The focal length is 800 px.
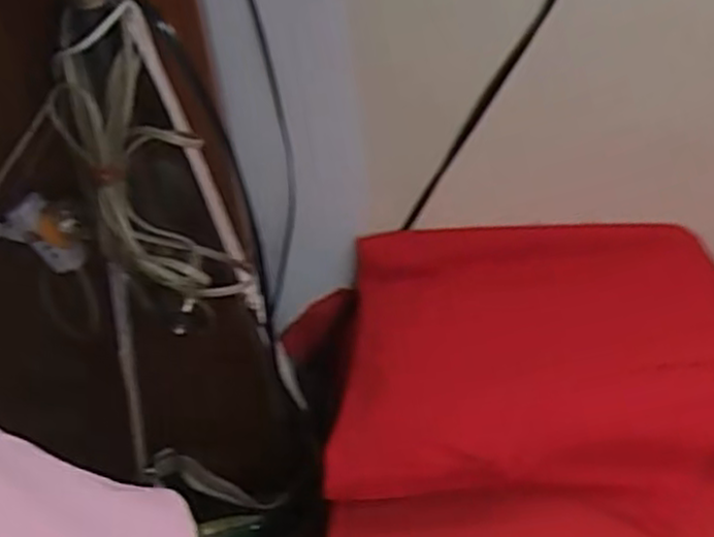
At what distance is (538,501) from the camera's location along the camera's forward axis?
68.6cm

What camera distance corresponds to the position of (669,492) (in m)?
0.656

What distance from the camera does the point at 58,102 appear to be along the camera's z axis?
0.564 m

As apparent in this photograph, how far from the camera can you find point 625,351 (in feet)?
2.258

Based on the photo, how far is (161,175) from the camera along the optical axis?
68.9 centimetres

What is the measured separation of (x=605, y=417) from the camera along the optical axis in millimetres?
670

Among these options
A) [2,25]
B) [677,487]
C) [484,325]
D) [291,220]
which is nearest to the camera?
[2,25]

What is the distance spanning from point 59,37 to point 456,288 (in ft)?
1.353

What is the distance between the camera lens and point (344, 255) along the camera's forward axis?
872 millimetres

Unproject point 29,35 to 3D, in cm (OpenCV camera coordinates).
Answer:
(-23.2, -16.5, 56.9)

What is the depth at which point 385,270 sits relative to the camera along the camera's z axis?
0.814 m

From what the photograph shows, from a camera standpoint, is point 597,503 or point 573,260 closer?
point 597,503

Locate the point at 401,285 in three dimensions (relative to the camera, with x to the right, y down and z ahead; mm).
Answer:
(45, 17, 793)

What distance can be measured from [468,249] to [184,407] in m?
0.405

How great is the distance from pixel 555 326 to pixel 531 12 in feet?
0.901

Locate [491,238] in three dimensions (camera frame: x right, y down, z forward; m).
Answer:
(0.137, -0.031, 0.810)

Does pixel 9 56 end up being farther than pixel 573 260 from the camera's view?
No

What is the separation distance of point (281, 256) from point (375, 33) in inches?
13.31

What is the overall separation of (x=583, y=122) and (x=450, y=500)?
0.385 meters

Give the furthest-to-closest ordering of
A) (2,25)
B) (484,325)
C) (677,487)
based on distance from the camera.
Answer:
(484,325) > (677,487) > (2,25)

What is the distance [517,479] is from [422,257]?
0.811ft

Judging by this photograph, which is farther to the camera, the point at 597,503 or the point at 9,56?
the point at 597,503

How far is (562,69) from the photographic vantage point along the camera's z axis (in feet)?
2.402
